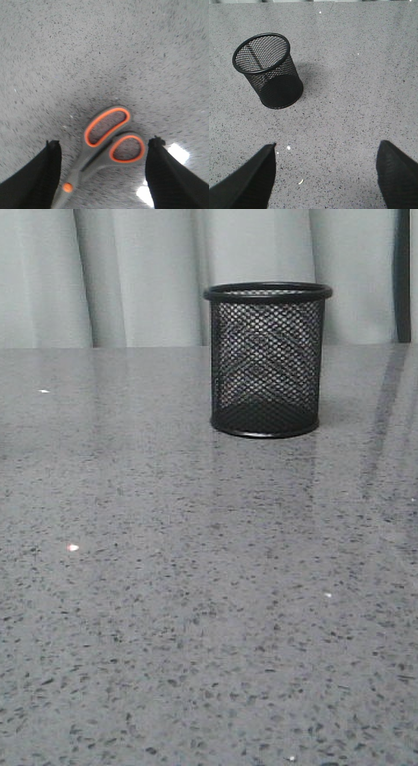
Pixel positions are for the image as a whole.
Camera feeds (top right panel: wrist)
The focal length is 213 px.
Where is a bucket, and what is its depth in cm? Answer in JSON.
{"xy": [269, 71], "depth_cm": 30.3}
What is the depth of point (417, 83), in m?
0.362
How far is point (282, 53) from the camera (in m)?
0.371
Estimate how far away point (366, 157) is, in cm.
30.0
